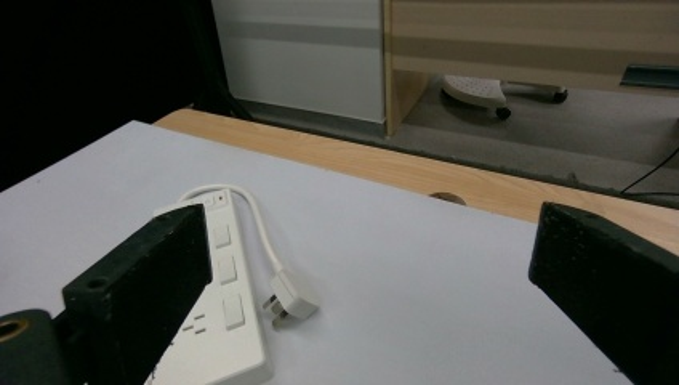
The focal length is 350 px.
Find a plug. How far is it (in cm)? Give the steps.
Location: (293, 300)
Endpoints: (271, 280), (300, 318)
Apparent size = sqrt((300 - 271)**2 + (318 - 280)**2) = 48 px
Actual size ~ 3.8 cm
Depth = focal length * actual size / apparent size = 350 * 3.8 / 48 = 27.7 cm
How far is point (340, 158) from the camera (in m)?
0.497
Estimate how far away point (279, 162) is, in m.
0.470
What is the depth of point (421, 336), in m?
0.267
